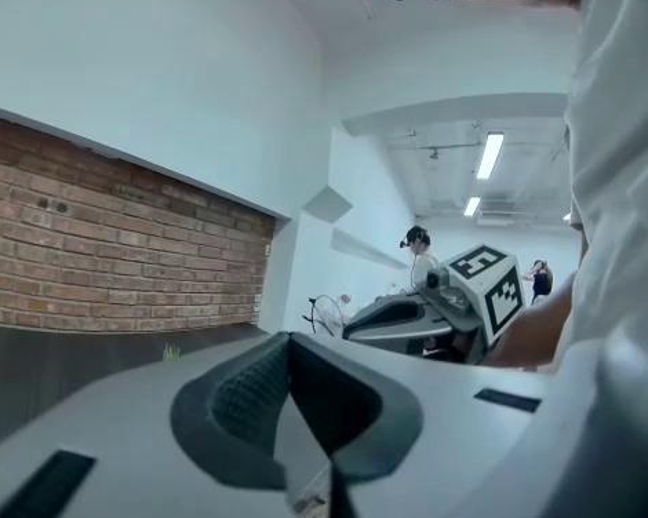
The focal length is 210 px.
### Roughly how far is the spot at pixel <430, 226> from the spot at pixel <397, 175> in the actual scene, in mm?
2472

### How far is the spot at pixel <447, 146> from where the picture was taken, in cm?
264

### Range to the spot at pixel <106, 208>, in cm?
48

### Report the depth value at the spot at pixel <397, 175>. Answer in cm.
353

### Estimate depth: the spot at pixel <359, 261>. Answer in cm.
260

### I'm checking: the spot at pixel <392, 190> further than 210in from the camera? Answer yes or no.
no

